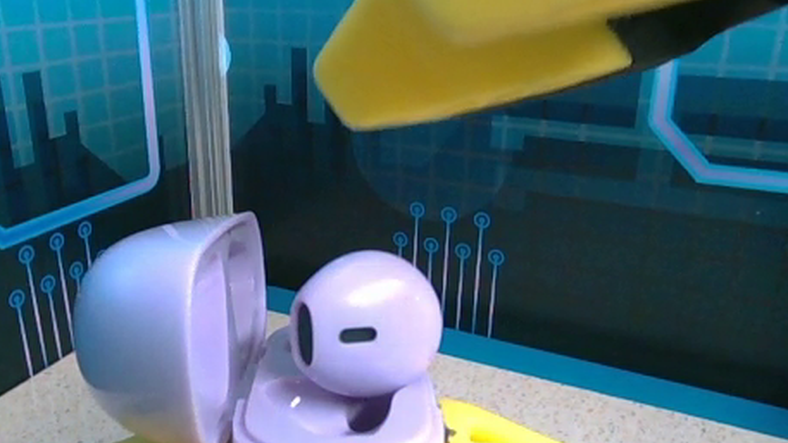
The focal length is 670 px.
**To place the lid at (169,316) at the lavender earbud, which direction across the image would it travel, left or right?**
right

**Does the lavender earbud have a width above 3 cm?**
no

